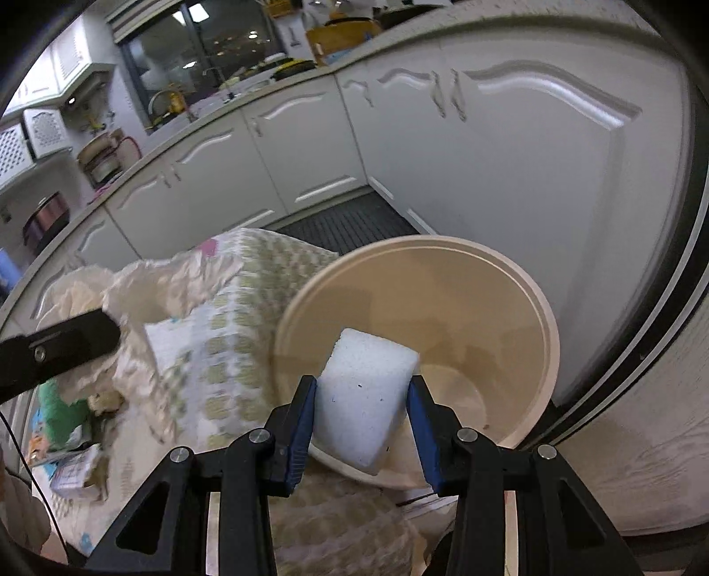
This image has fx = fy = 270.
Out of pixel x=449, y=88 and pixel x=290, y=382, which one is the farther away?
pixel x=449, y=88
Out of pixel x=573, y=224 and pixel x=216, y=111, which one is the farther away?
pixel x=216, y=111
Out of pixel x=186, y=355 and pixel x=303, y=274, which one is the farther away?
pixel x=303, y=274
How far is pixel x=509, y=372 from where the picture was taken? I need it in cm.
29.5 centimetres
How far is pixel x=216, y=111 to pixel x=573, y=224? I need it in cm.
136.6 centimetres
